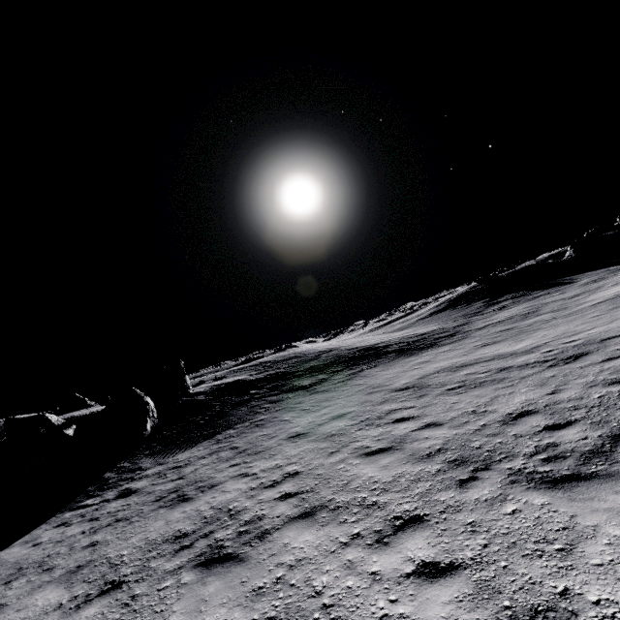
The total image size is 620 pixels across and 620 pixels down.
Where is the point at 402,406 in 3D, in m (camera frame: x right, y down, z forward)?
(3.17, 3.31, 10.63)

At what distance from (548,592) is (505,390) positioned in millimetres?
6642

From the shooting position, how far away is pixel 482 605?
3.12 m

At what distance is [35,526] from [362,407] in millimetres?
13120

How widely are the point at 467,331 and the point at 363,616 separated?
1960cm

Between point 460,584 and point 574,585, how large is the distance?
1.07 m

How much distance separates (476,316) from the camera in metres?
25.7

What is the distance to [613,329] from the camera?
1058 cm

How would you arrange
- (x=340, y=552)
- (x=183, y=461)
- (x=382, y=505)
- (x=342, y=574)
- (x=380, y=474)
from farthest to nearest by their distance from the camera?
(x=183, y=461)
(x=380, y=474)
(x=382, y=505)
(x=340, y=552)
(x=342, y=574)

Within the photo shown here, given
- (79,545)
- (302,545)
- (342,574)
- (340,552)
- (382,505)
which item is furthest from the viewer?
(79,545)

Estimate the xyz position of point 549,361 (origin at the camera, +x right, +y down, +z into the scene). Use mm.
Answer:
(7632, 1650, 9867)

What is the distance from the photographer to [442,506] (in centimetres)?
492

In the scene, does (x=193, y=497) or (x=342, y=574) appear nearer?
(x=342, y=574)

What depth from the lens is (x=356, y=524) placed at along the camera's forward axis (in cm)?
523

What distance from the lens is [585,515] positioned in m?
3.75

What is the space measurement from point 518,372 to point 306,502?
782cm

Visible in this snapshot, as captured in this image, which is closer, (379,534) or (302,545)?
(379,534)

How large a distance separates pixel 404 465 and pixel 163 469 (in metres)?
11.1

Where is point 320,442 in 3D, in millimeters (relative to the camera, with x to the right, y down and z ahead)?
(326, 4236, 9930)

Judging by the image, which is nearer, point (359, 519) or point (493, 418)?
point (359, 519)

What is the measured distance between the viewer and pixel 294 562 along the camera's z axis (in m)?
4.82

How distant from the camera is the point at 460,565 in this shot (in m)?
3.70

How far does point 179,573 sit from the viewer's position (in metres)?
5.66
